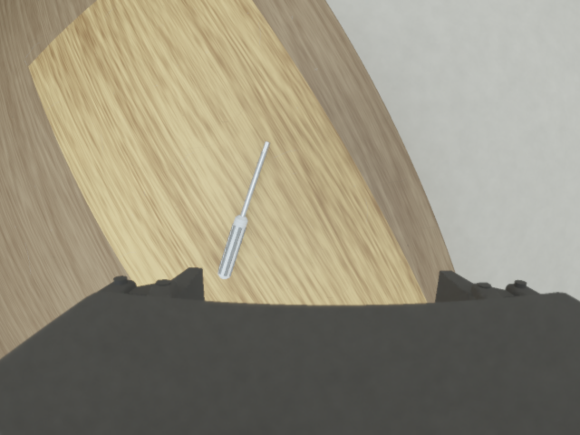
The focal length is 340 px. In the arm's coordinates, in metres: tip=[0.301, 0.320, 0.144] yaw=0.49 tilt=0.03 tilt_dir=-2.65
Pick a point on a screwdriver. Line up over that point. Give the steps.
Screwdriver: pixel (240, 224)
Spot straight below the gripper: (314, 211)
Offset right in the image ~ -0.069 m
Offset up in the image ~ -0.013 m
Image right, in the arm's axes = (cos(yaw), sin(yaw)) = (cos(0.49), sin(0.49)) = (0.882, 0.471)
Image up, in the arm's axes = (-sin(yaw), cos(yaw)) = (-0.471, 0.882)
Move = offset right * image right + offset up * image up = -0.069 * (0.882, 0.471) + (-0.013) * (-0.471, 0.882) = (-0.055, -0.044) m
Target = tip + move = (0.301, 0.320) + (-0.055, -0.044) = (0.246, 0.276) m
Distance to move = sqrt((-0.055)**2 + (-0.044)**2) = 0.070 m
Lined up before the move (within 0.02 m)? 0.070 >= 0.02, so no
